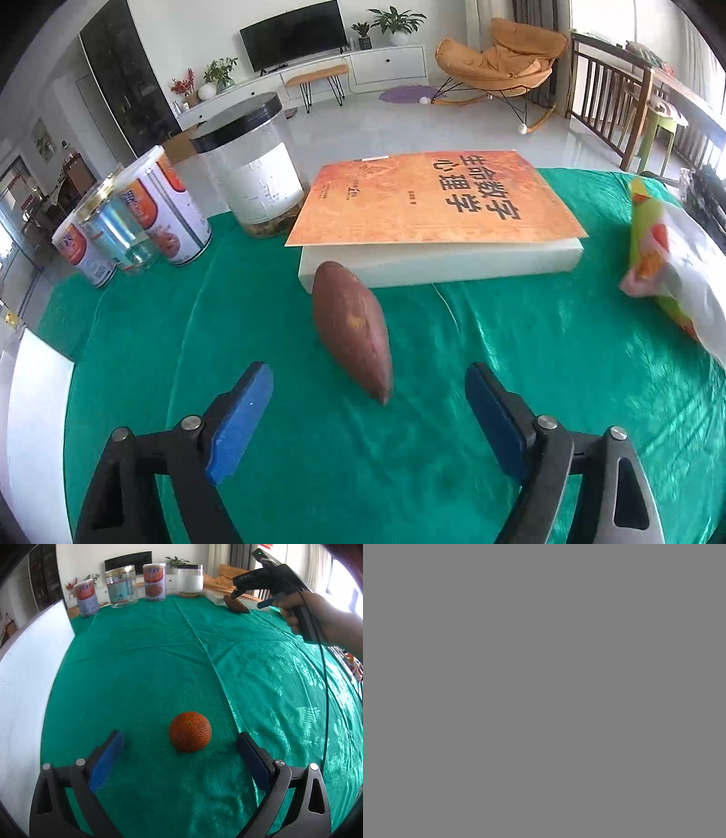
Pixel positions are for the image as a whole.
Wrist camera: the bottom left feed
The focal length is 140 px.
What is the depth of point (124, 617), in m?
0.270
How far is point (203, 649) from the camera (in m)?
0.188
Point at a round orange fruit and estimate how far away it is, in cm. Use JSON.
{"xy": [190, 735], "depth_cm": 9.2}
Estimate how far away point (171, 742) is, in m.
0.112
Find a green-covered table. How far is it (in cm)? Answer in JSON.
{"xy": [141, 670], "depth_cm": 16.2}
